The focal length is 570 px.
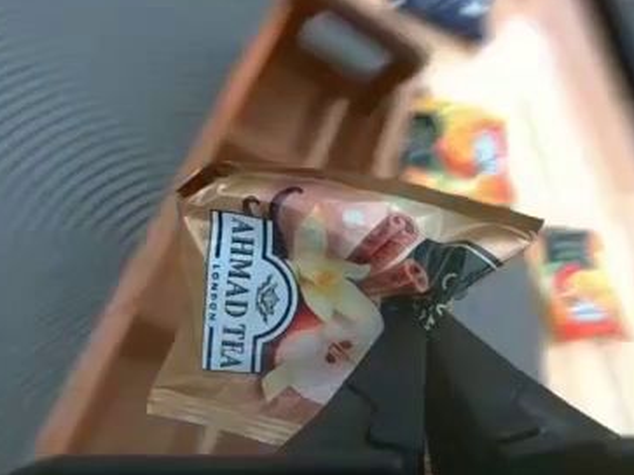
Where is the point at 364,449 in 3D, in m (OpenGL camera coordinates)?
(0.005, -0.022, -0.057)

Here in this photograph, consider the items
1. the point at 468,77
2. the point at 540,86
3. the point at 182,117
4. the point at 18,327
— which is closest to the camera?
the point at 18,327

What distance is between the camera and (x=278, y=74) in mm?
285

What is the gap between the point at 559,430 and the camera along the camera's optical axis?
6.1 centimetres

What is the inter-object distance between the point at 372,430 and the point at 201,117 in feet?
0.78

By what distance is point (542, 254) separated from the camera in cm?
33.7

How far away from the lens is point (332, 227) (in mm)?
111

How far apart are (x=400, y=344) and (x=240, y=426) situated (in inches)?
1.91

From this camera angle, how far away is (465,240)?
108 mm

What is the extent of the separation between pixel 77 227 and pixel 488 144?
0.764 ft

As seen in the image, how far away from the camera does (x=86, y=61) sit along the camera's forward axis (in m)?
0.26

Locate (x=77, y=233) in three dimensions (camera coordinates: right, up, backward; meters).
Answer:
(-0.096, 0.002, -0.238)

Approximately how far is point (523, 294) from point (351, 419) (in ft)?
0.92

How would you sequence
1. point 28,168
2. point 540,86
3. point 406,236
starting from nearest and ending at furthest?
1. point 406,236
2. point 28,168
3. point 540,86

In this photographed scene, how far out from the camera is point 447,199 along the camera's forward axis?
0.362 ft

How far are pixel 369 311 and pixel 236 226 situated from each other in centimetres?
3.2

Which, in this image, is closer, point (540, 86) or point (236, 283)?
point (236, 283)

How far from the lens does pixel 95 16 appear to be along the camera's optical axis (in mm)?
273

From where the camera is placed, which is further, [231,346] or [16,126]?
[16,126]

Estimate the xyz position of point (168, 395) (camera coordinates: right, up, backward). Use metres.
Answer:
(-0.031, -0.033, -0.122)

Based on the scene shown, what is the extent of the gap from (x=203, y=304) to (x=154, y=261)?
0.09 m

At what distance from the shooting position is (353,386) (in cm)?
7.3

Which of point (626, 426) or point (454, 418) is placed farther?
point (626, 426)
